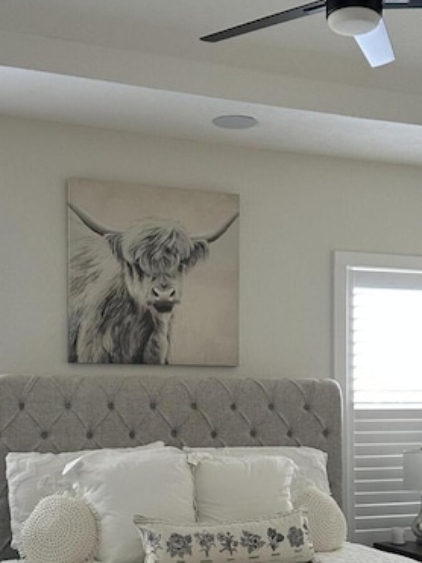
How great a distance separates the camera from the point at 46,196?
15.1 ft

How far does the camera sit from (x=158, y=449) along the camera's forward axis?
159 inches

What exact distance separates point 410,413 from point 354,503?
62 cm

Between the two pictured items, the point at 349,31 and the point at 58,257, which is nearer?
the point at 349,31

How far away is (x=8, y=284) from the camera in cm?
447

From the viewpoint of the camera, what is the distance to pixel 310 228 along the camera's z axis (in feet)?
16.7

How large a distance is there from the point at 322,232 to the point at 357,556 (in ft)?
6.28

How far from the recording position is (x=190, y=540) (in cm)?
346

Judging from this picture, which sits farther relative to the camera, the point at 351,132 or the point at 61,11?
the point at 351,132

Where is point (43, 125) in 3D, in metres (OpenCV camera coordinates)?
(-0.81, -0.74, 4.63)

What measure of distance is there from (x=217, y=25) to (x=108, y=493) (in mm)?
2083

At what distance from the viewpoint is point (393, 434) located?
16.9 ft

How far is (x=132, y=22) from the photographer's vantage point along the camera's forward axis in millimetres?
4140

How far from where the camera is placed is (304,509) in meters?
3.89

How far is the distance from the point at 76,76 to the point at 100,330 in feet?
3.96

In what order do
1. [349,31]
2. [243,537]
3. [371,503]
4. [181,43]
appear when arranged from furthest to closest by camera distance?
[371,503]
[181,43]
[243,537]
[349,31]

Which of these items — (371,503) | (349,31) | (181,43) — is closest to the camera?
(349,31)

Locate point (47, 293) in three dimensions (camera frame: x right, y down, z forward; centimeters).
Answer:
(-79, 7, 453)

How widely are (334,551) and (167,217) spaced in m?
1.86

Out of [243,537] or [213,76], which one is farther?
[213,76]

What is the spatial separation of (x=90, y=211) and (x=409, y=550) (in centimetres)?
232

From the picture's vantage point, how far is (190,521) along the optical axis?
12.2ft

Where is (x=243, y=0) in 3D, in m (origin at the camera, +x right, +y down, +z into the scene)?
(0.14, -1.19, 4.15)
